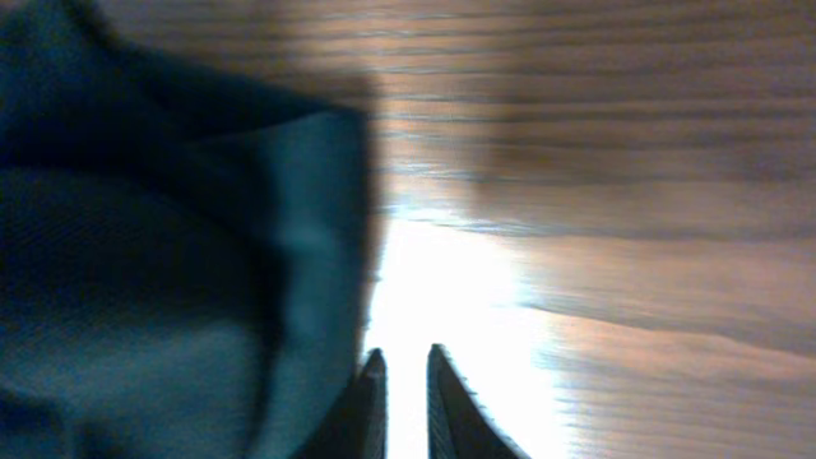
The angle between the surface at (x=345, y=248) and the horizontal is 14 degrees.
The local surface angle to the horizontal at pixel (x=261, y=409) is 39 degrees.
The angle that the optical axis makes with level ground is 72 degrees.
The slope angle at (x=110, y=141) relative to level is 27 degrees.
